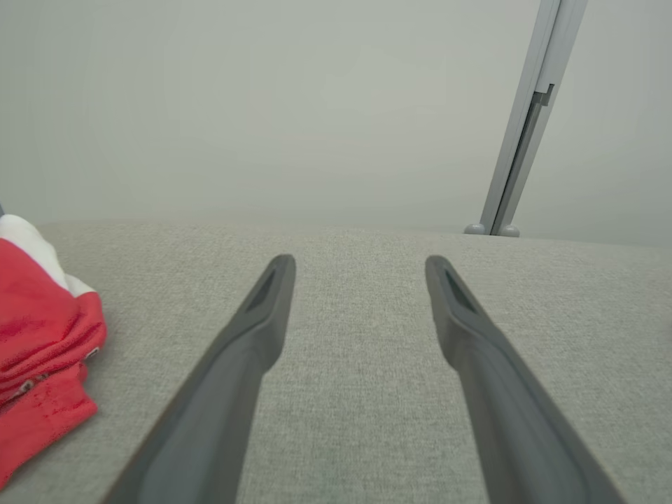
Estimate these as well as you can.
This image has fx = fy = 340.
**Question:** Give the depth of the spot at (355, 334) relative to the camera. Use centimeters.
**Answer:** Maybe 22.1 centimeters.

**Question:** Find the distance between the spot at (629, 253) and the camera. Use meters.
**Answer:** I'd say 0.330 meters.

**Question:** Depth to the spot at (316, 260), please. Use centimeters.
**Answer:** The spot at (316, 260) sits about 30.0 centimeters away.

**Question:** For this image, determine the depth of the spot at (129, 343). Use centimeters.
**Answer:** It's roughly 21.6 centimeters from the lens.

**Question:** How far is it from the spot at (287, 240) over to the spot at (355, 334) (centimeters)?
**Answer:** Just about 14.5 centimeters.

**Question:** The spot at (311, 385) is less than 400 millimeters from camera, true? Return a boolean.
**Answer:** True

